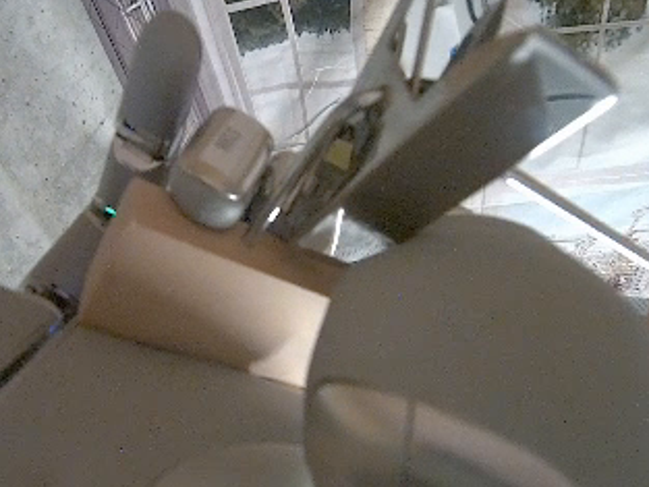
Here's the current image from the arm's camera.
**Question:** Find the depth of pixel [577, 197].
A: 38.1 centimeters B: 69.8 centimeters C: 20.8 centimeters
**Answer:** B

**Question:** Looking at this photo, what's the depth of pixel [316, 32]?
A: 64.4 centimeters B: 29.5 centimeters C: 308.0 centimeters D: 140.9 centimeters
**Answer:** A

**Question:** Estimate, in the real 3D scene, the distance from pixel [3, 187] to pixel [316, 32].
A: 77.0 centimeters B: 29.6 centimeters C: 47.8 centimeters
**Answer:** C

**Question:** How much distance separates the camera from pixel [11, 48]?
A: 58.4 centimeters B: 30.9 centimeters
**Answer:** A

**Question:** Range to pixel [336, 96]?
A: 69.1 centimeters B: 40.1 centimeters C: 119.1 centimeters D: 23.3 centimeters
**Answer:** A

